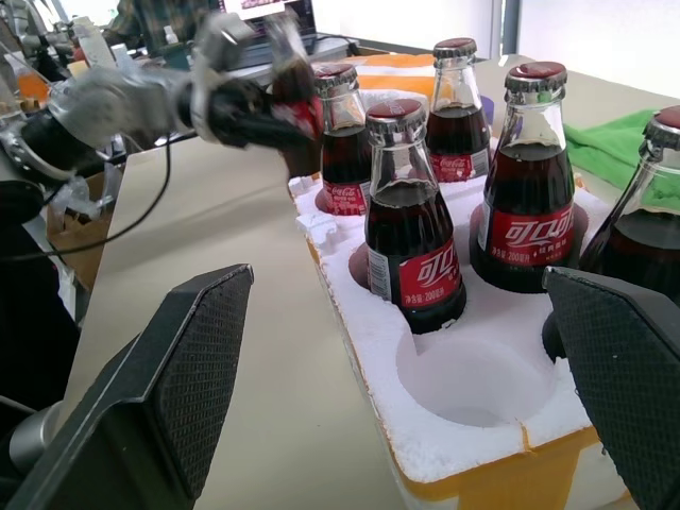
what is distance of point (452, 292) to the camera
Answer in a sentence.
Answer: The distance between the lens and point (452, 292) is 22.5 cm.
How far does the camera sit from point (601, 121)? Answer in a sentence.
Answer: Relative to the camera, point (601, 121) sits at a depth of 56.3 cm.
i need the depth for point (155, 102)
Answer in a sentence.
Answer: From the lens, point (155, 102) is about 38.8 cm away.
Given point (625, 423) and point (324, 236), return the one closer to the camera. Answer in a sentence.
Answer: Depth-wise, of point (625, 423) and point (324, 236), the nearer is point (625, 423).
